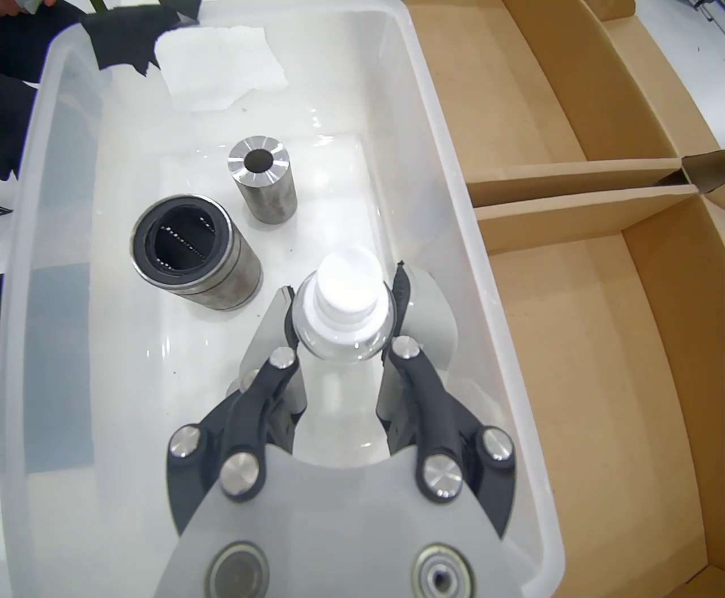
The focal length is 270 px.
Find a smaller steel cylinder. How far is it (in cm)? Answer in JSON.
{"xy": [265, 178], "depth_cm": 16.5}
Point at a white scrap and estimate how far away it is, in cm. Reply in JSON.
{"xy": [217, 67], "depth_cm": 16.2}
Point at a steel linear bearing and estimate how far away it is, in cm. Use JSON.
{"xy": [196, 252], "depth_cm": 17.6}
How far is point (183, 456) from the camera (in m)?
0.064
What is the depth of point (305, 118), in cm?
21.2
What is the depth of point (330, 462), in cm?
17.7
